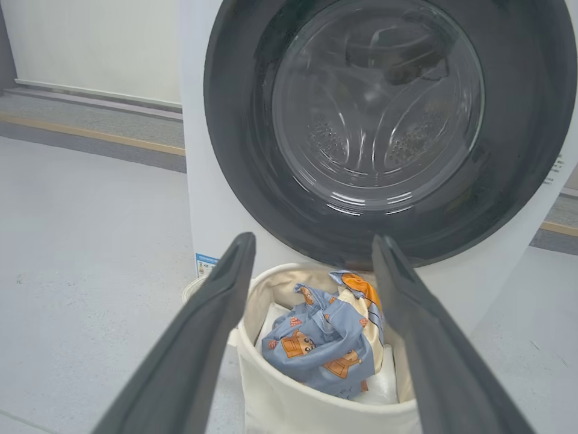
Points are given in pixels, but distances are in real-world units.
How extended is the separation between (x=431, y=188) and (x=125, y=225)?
0.952 meters

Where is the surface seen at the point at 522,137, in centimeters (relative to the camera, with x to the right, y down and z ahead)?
(30.0, -10.3, 34.5)

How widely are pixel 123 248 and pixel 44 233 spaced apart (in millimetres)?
259

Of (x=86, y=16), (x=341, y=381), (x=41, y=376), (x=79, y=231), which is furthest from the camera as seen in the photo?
(x=86, y=16)

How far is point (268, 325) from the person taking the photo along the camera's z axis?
539mm

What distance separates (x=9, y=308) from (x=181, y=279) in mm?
365

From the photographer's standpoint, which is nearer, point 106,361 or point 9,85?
point 106,361

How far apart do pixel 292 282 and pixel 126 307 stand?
431 millimetres

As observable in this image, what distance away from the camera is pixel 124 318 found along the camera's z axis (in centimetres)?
71.0

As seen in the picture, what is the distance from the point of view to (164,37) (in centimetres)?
133.6

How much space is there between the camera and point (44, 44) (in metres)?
1.512

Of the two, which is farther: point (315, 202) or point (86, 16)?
point (86, 16)

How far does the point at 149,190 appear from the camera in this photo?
4.044 ft

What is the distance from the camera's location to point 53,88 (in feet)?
5.365

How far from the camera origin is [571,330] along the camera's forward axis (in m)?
0.716

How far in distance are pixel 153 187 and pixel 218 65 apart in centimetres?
95.3

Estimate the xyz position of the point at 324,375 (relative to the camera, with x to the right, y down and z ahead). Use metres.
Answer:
(0.051, 0.231, 0.430)

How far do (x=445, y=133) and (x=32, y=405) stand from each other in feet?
2.663

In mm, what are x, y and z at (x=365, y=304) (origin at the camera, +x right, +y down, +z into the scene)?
(124, 142, 471)

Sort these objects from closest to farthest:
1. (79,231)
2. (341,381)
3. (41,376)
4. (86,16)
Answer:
(341,381) < (41,376) < (79,231) < (86,16)

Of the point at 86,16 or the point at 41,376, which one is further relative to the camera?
the point at 86,16

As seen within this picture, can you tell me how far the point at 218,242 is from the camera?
637mm

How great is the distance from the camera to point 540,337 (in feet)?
2.289
